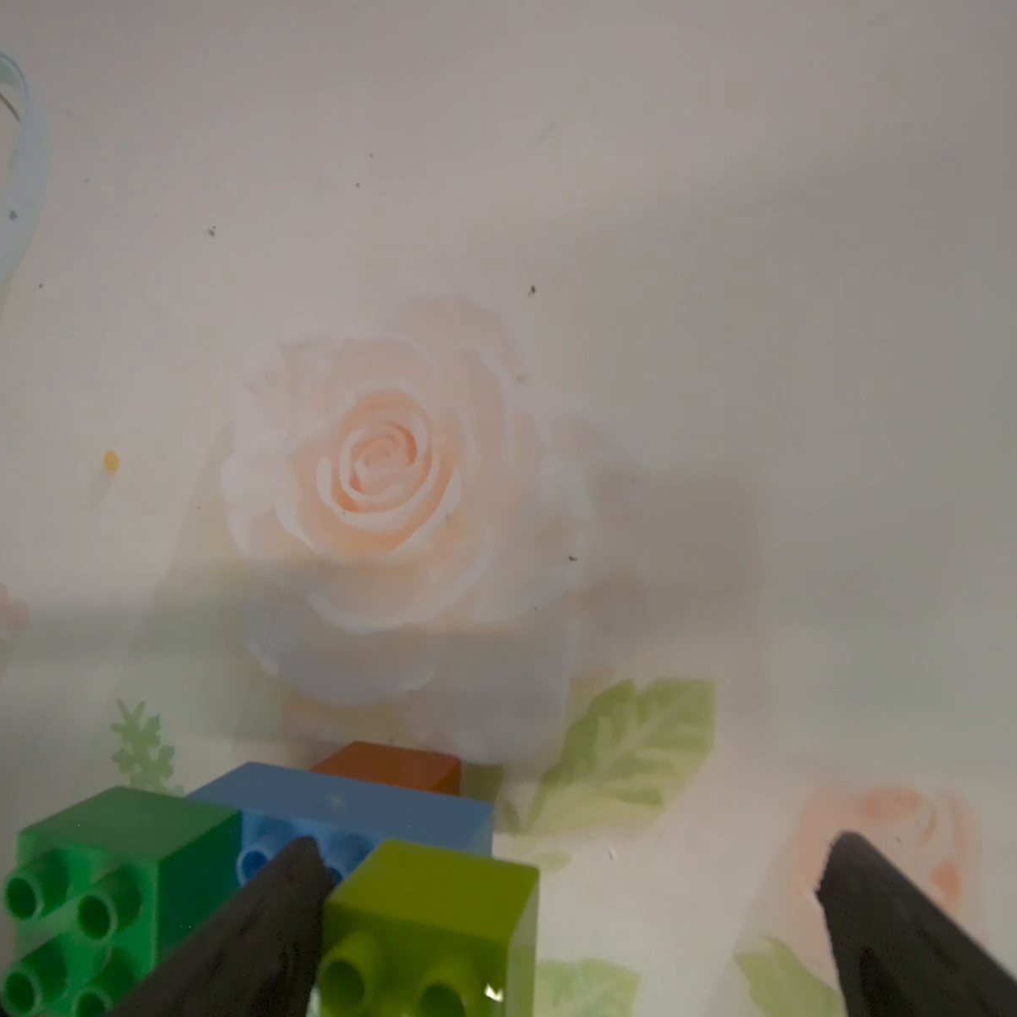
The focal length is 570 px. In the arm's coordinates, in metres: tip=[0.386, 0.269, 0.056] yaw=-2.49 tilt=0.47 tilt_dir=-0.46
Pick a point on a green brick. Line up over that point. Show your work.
Green brick: pixel (433, 916)
Where the gripper would land: (619, 741)
Offset right in the image ~ -0.018 m
Offset up in the image ~ 0.000 m
Image right, in the arm's axes = (cos(yaw), sin(yaw)) = (cos(-2.49), sin(-2.49)) = (-0.795, -0.606)
Image up, in the arm's axes = (-sin(yaw), cos(yaw)) = (0.606, -0.795)
Move = offset right * image right + offset up * image up = -0.018 * (-0.795, -0.606) + 0.000 * (0.606, -0.795) = (0.014, 0.011) m
Target = tip + move = (0.386, 0.269) + (0.014, 0.011) = (0.400, 0.280) m
Length of the move = sqrt(0.014**2 + 0.011**2) = 0.018 m
Lined up to begin with (within 0.02 m)? 0.018 < 0.02, so yes
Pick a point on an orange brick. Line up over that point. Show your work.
Orange brick: pixel (382, 764)
Where the gripper would land: (619, 741)
Offset right in the image ~ -0.060 m
Offset up in the image ~ -0.008 m
Image right, in the arm's axes = (cos(yaw), sin(yaw)) = (cos(-2.49), sin(-2.49)) = (-0.795, -0.606)
Image up, in the arm's axes = (-sin(yaw), cos(yaw)) = (0.606, -0.795)
Move = offset right * image right + offset up * image up = -0.060 * (-0.795, -0.606) + (-0.008) * (0.606, -0.795) = (0.043, 0.043) m
Target = tip + move = (0.386, 0.269) + (0.043, 0.043) = (0.429, 0.312) m
Length of the move = sqrt(0.043**2 + 0.043**2) = 0.061 m
Lined up to begin with (within 0.02 m)? 0.061 >= 0.02, so no
